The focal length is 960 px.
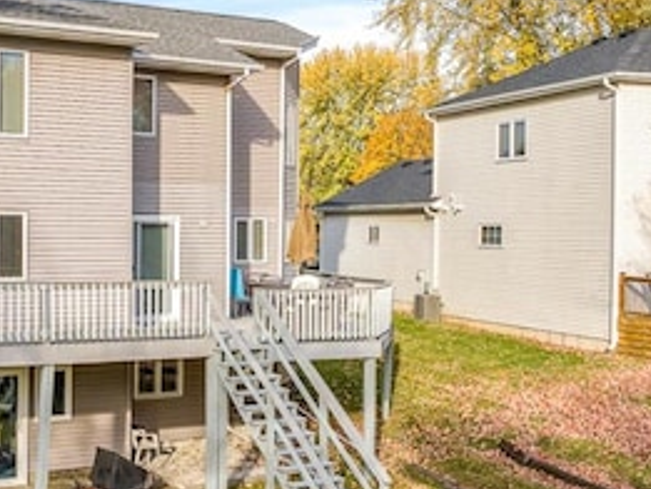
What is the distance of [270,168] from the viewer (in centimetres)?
2020

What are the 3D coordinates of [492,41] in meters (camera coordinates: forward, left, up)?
(39.69, -6.53, 8.17)

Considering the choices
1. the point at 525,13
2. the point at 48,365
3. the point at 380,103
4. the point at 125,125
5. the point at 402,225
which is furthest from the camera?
the point at 380,103

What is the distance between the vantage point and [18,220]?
14807 millimetres

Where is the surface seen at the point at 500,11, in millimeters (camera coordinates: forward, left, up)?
(39306, -6765, 9278)

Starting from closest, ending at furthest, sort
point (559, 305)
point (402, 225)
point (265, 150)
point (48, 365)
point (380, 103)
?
point (48, 365)
point (265, 150)
point (559, 305)
point (402, 225)
point (380, 103)

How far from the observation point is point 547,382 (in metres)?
21.4

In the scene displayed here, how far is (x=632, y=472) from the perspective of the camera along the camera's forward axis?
52.1 ft

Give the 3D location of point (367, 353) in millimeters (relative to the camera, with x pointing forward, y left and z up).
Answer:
(15352, -609, -1683)

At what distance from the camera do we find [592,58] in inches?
1054

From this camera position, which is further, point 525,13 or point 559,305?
point 525,13

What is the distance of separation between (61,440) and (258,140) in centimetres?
776

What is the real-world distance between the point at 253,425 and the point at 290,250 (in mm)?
8387

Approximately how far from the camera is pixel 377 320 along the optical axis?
619 inches

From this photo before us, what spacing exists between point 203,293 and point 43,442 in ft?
10.6

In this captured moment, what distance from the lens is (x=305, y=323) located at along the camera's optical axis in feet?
49.1

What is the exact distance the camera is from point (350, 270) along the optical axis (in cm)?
3563

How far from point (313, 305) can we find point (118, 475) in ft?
12.8

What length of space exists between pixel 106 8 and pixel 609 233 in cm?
1328

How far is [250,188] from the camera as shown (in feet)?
64.9

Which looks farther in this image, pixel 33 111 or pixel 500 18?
pixel 500 18

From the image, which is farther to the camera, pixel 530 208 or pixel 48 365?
pixel 530 208

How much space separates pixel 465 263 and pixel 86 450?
16649mm
